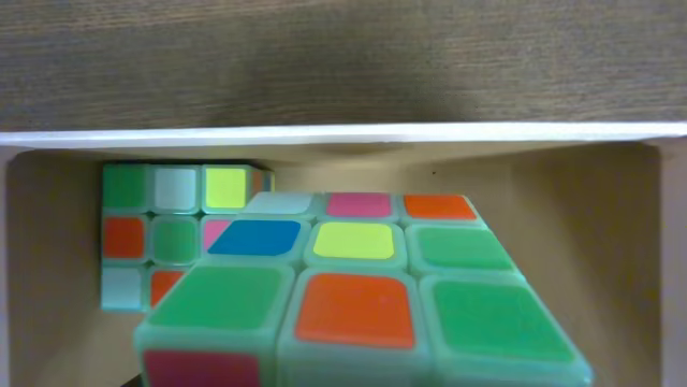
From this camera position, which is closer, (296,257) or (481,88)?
(296,257)

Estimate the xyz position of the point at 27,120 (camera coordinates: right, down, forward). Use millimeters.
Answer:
(-174, -40, 192)

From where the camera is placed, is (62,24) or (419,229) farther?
(62,24)

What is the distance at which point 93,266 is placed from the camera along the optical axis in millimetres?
137

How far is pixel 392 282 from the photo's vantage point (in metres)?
0.07

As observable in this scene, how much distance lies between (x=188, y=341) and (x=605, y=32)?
239 mm

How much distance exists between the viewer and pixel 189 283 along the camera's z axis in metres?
0.07

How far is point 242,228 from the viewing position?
0.09m

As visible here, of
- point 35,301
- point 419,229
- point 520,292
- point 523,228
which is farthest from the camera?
point 523,228

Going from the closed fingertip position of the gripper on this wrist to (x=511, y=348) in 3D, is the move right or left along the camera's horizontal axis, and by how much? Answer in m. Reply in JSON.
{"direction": "right", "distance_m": 0.028}

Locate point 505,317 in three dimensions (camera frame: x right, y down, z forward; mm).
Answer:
(30, 23, 63)

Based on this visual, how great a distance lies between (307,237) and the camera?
8.7 centimetres

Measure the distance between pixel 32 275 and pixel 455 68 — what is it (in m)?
0.20

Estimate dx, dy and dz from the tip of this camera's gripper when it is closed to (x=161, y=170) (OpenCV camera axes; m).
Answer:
(-0.069, -0.043, 0.040)

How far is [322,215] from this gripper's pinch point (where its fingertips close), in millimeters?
29

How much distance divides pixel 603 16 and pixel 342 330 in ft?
0.73

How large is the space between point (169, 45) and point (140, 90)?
0.03 metres

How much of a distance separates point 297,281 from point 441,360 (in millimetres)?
31

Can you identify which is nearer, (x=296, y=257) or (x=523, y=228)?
(x=296, y=257)

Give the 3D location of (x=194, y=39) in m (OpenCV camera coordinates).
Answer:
(-0.080, -0.084, 0.191)

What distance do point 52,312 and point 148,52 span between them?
0.14 m

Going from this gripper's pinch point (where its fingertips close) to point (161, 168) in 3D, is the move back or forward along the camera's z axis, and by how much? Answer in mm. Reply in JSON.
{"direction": "forward", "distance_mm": 40}

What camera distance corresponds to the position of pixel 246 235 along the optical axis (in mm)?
87

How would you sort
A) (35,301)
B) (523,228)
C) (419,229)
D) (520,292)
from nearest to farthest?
(520,292)
(419,229)
(35,301)
(523,228)

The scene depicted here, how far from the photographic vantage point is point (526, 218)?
181 mm

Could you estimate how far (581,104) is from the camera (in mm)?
186

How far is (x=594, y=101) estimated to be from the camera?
7.32 inches
